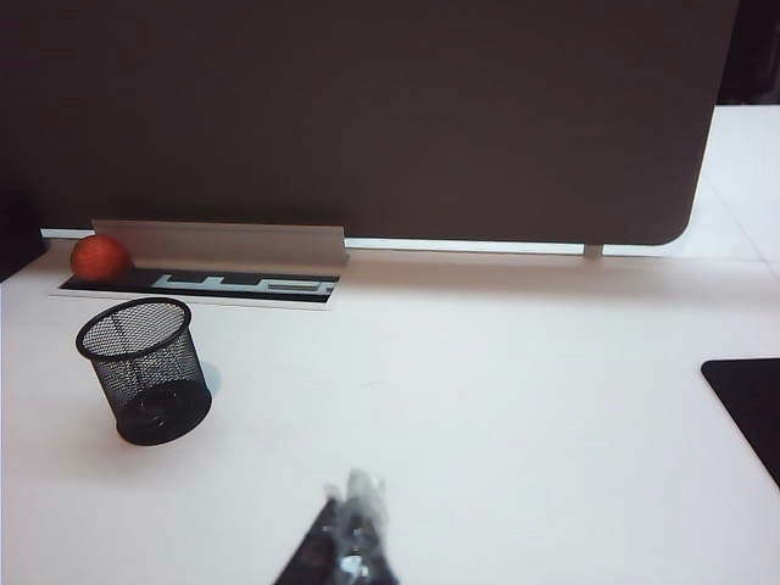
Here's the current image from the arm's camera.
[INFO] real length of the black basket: 13 centimeters
